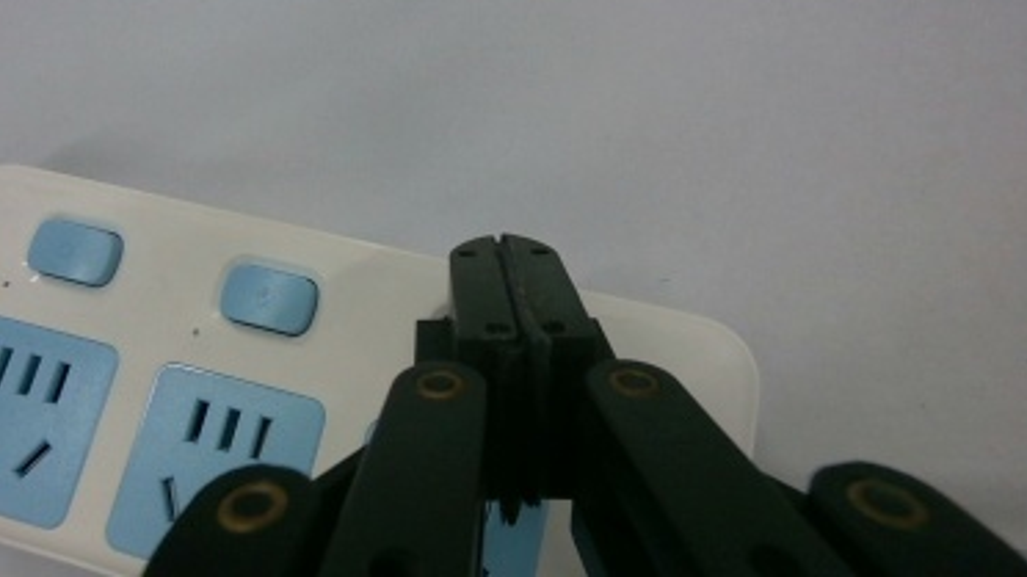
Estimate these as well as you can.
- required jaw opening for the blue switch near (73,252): 0.5 in
